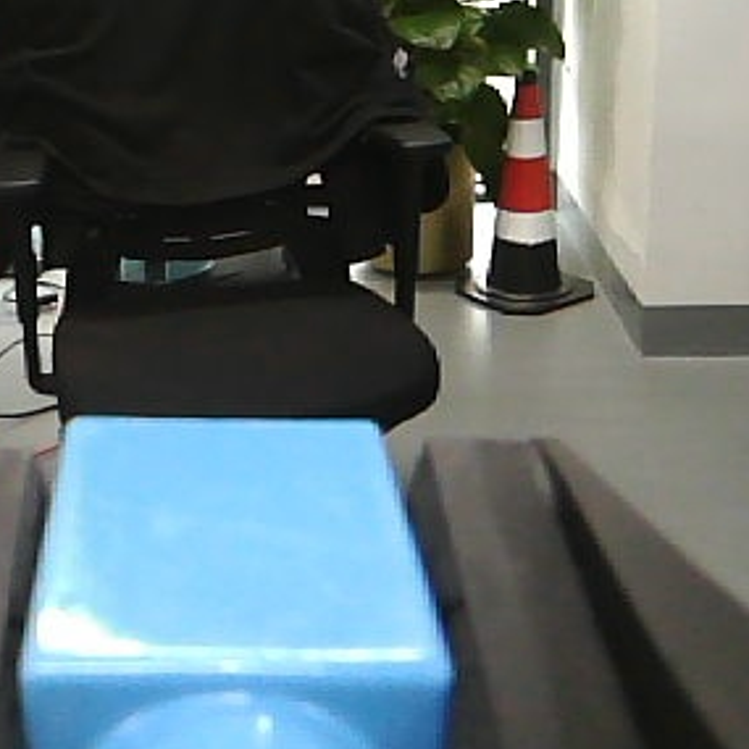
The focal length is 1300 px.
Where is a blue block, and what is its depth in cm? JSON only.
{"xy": [237, 668], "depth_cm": 8.0}
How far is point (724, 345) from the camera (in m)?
2.546
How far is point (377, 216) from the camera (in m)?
1.899
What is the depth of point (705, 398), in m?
2.415
